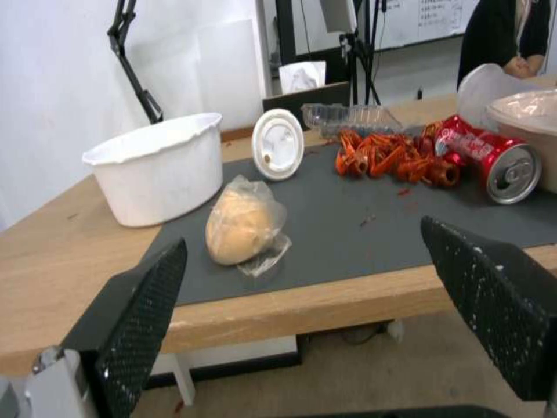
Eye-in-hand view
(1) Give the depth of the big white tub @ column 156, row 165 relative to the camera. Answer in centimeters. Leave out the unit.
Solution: 39.5
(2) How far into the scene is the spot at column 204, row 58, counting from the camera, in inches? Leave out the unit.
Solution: 29.7
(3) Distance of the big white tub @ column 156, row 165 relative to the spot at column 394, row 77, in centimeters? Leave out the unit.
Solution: 280.9
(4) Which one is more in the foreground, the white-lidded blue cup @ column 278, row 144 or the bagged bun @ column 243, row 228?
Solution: bagged bun
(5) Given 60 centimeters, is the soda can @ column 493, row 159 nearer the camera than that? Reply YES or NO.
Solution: YES
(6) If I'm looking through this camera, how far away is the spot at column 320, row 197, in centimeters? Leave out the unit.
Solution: 41.8
